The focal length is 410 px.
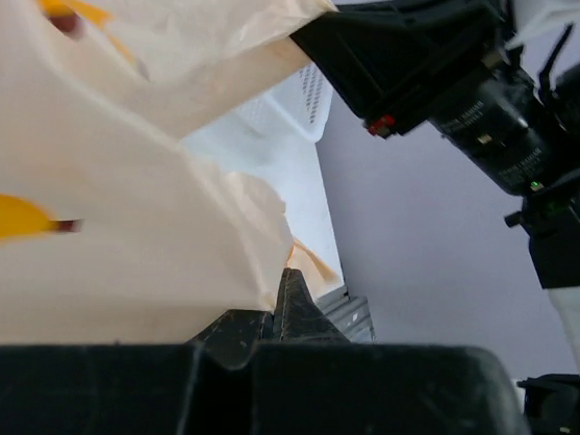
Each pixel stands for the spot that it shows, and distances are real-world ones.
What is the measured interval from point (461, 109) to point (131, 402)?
0.851ft

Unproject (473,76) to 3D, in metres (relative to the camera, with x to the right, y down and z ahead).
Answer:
(0.100, -0.077, 0.223)

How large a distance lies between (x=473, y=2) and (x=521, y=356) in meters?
0.66

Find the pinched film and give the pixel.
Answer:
(129, 258)

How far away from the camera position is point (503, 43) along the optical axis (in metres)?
0.21

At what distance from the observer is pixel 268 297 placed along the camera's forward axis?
0.11 meters

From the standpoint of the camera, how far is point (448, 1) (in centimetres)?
22.9

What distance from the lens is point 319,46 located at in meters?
0.26

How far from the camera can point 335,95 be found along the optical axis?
806mm

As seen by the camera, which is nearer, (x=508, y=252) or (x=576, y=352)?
(x=576, y=352)

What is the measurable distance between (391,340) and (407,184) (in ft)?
1.06

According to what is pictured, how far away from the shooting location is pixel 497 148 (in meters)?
0.26

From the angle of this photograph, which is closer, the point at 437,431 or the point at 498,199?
the point at 437,431

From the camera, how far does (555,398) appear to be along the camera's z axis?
1.340 feet

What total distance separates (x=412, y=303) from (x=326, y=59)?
624mm

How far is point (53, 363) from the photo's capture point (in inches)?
1.33

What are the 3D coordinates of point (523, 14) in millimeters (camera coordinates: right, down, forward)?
(123, -107, 214)

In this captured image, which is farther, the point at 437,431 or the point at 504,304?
the point at 504,304
